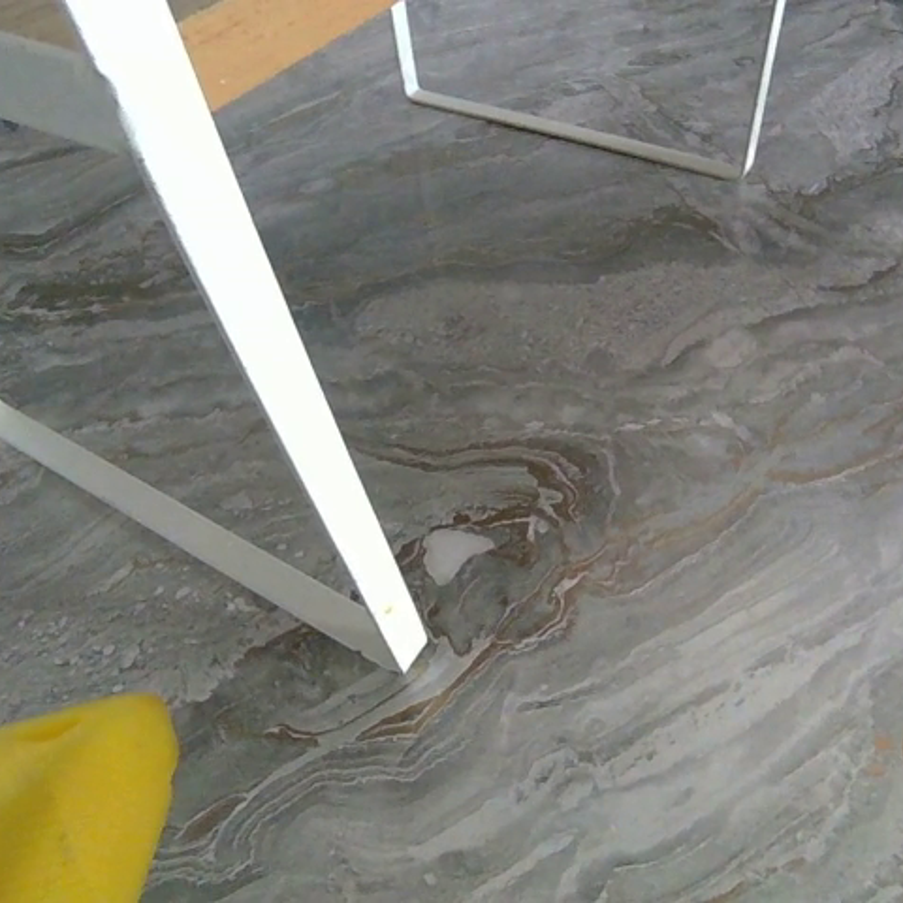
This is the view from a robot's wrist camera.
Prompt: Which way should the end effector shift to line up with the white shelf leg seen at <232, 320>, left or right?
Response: Left

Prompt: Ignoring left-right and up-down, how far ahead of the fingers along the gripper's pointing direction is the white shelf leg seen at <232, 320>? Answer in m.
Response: 0.035 m

